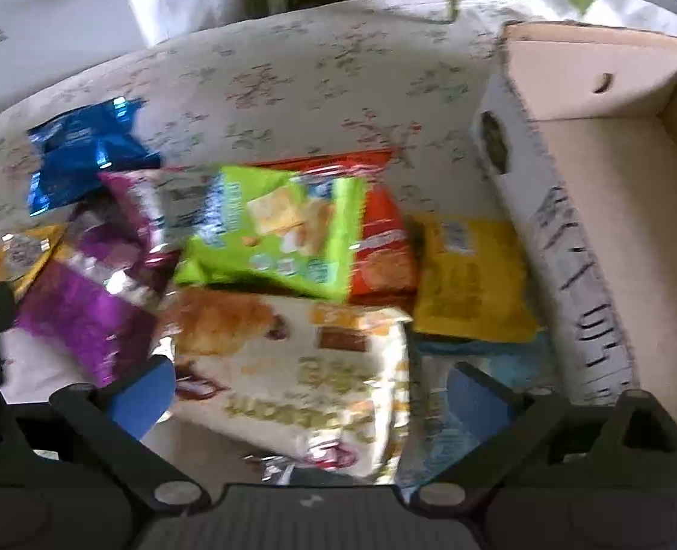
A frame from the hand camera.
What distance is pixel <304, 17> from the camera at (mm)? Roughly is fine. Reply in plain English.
Somewhere near 357 mm.
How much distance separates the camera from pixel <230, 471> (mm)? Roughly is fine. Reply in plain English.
It's about 202 mm away.
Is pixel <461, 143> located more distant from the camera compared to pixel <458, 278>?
Yes.
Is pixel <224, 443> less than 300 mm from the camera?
Yes.
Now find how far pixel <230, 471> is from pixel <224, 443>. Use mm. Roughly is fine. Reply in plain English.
It's about 15 mm.
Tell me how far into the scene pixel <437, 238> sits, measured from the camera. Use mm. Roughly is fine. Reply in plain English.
It's 221 mm away.
